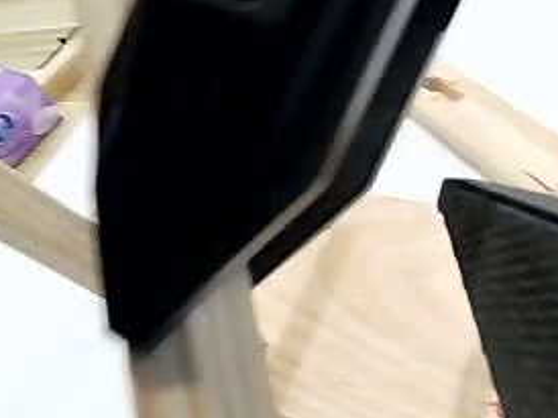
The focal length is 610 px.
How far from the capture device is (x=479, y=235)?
8.8 cm

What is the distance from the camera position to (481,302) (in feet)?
0.298

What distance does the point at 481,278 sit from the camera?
0.089m

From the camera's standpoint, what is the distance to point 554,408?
77 mm

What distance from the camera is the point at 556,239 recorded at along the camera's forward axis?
0.248ft

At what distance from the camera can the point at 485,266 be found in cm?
8.8

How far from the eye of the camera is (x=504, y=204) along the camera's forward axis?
0.279ft
